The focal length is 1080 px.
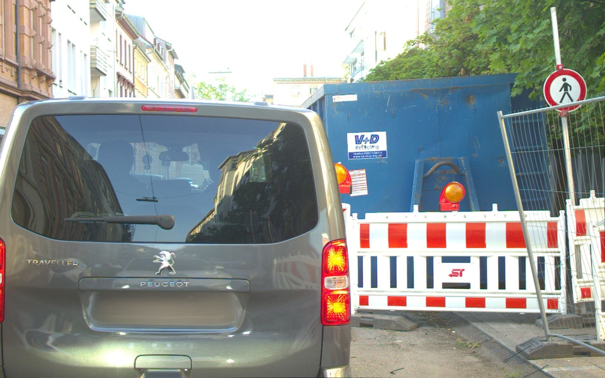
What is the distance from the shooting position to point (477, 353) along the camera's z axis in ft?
31.9

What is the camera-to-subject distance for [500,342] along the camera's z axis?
9.84m

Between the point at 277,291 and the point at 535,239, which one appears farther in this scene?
the point at 535,239

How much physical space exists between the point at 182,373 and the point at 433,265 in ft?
25.1

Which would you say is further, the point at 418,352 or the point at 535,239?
the point at 535,239

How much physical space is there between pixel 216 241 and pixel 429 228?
603 centimetres

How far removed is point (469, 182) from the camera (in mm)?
12303

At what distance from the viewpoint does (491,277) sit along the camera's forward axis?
12392 mm

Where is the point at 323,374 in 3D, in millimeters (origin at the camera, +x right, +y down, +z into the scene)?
(107, 888, 5096)

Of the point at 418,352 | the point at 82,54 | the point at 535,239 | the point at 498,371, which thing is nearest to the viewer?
the point at 498,371

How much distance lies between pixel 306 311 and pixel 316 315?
5 cm

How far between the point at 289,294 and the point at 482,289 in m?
8.47

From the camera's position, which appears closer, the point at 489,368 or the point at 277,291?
the point at 277,291

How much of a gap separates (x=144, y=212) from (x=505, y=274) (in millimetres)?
8068

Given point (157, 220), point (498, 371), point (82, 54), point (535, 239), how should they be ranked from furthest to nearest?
point (82, 54) > point (535, 239) > point (498, 371) > point (157, 220)

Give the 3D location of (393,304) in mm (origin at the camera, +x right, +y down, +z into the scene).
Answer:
(933, 1196, 10881)

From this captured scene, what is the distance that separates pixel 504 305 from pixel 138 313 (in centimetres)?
622

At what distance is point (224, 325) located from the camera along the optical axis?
499 cm

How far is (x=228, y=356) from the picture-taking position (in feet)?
16.4

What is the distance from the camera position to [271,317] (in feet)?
16.4

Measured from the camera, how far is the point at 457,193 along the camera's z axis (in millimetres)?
12324

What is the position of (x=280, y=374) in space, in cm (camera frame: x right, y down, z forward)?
(-9, 87, 499)

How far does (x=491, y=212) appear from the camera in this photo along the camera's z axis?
484 inches
